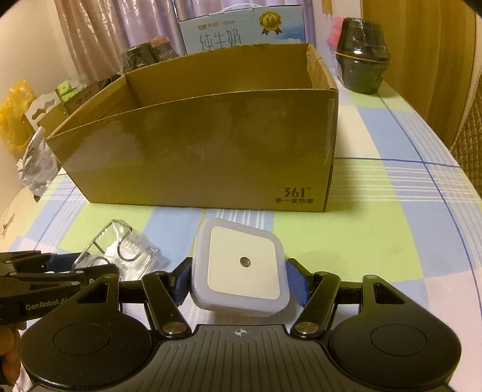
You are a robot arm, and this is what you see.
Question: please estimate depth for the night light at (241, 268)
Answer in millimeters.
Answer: Looks like 118 mm.

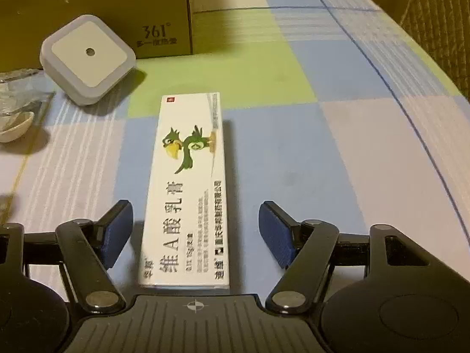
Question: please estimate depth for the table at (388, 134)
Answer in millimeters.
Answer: Looks like 206 mm.

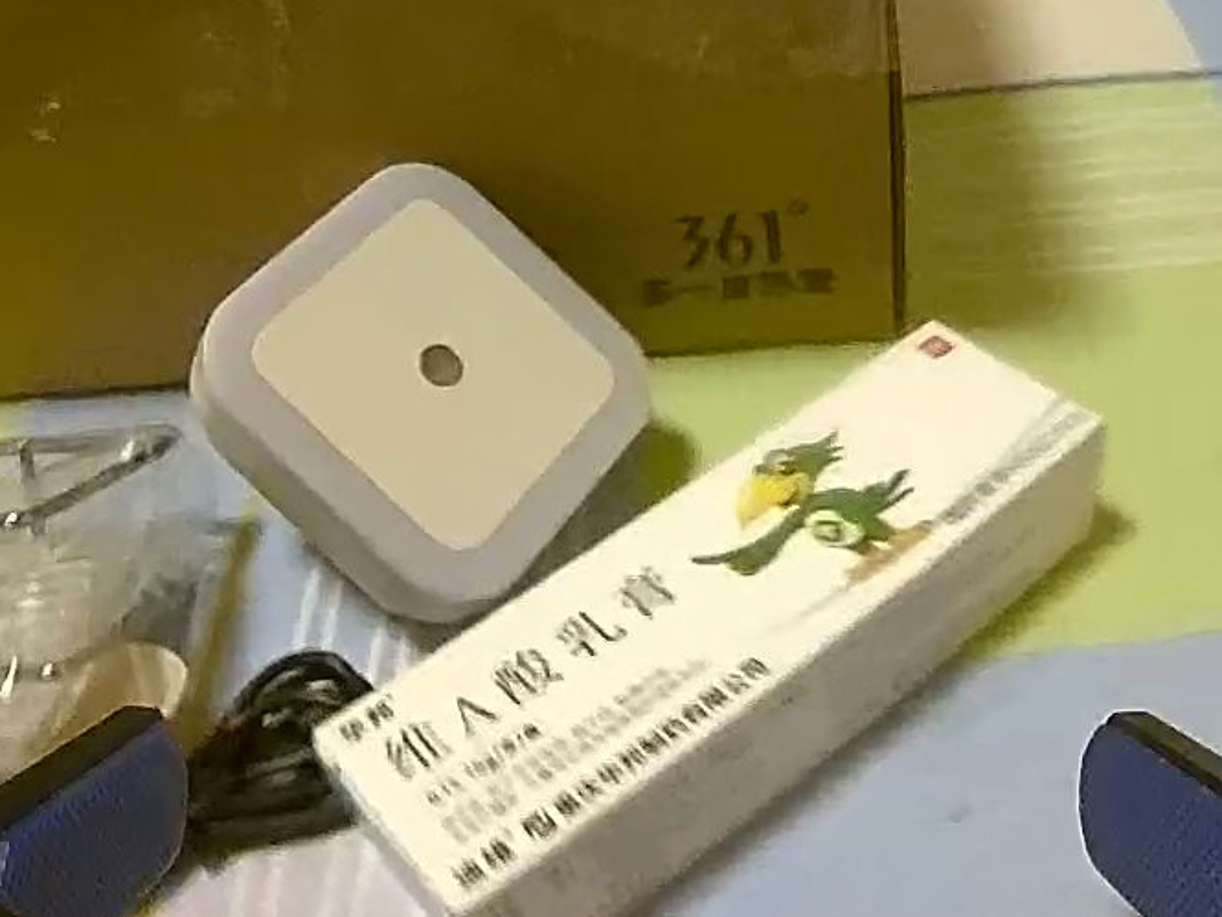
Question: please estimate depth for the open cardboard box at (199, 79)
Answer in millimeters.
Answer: Looks like 233 mm.

